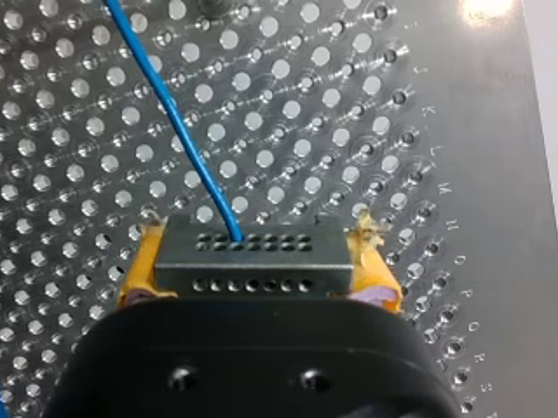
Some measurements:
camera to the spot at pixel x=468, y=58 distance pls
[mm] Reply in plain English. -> From the viewpoint of this photo, the spot at pixel x=468, y=58 is 263 mm away.
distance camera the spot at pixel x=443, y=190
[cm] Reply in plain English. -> The spot at pixel x=443, y=190 is at a depth of 28.0 cm.
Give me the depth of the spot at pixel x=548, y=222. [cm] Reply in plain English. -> The spot at pixel x=548, y=222 has a depth from the camera of 29.3 cm.
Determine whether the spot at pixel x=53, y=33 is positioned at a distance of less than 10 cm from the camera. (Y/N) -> N
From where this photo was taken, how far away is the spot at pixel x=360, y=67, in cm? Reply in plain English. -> In this image, the depth of the spot at pixel x=360, y=67 is roughly 25.9 cm.
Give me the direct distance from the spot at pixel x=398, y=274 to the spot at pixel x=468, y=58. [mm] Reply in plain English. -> distance from the spot at pixel x=398, y=274 to the spot at pixel x=468, y=58 is roughly 116 mm
